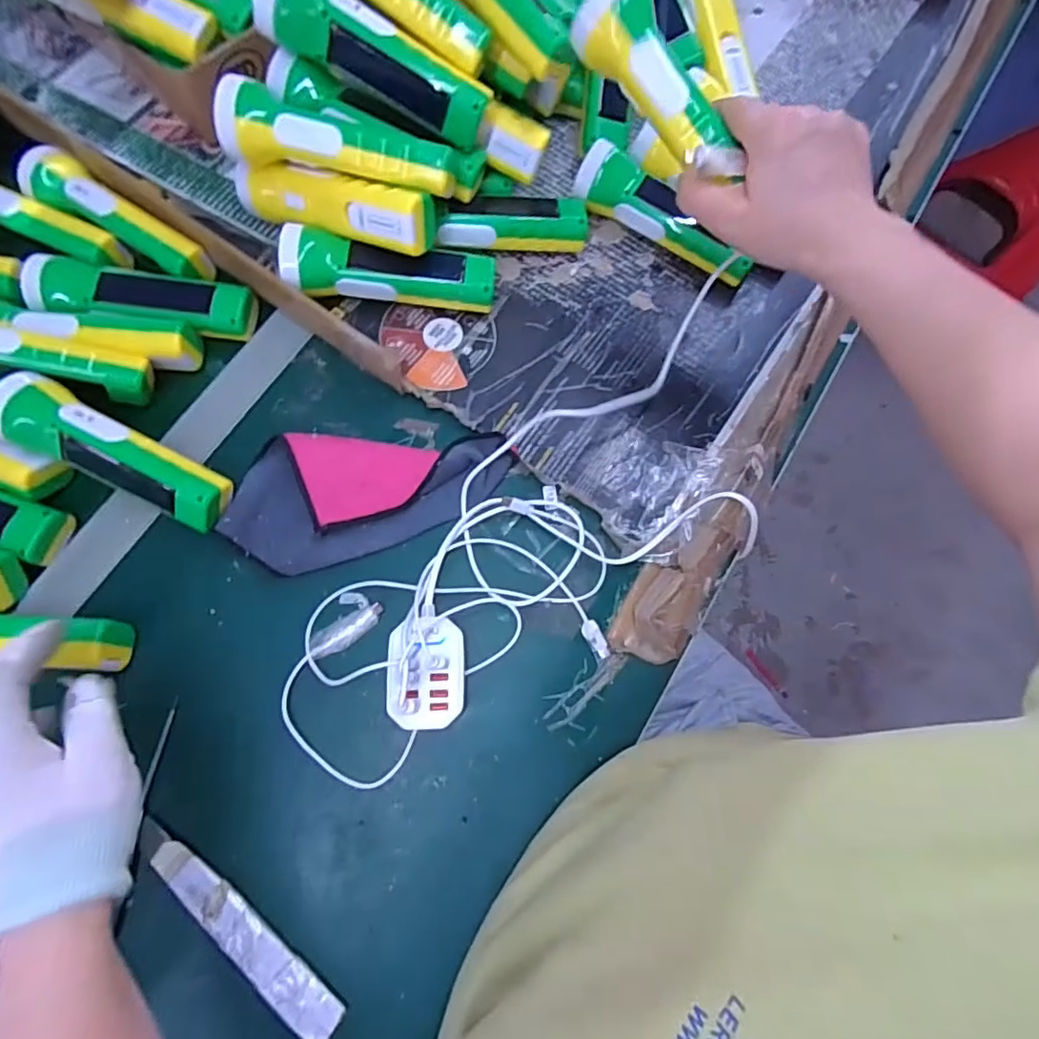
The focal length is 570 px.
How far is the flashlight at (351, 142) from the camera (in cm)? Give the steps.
Opposite edges: (213, 111), (456, 192)
Actual size ≈ 18.6 cm
Apparent size = √((456 − 213)² + (192 − 111)²) = 256 px
Distance from the camera = focal length × actual size ÷ apparent size = 570 × 18.6 ÷ 256 = 41.4 cm
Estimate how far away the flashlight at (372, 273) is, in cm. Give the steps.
Opposite edges: (277, 256), (495, 292)
Actual size ≈ 17.9 cm
Apparent size = √((495 − 277)² + (292 − 256)²) = 221 px
Distance from the camera = focal length × actual size ÷ apparent size = 570 × 17.9 ÷ 221 = 46.2 cm
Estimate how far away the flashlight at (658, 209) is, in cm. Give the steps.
Opposite edges: (581, 161), (738, 285)
Actual size ≈ 17.3 cm
Apparent size = √((738 − 581)² + (285 − 161)²) = 200 px
Distance from the camera = focal length × actual size ÷ apparent size = 570 × 17.3 ÷ 200 = 49.3 cm
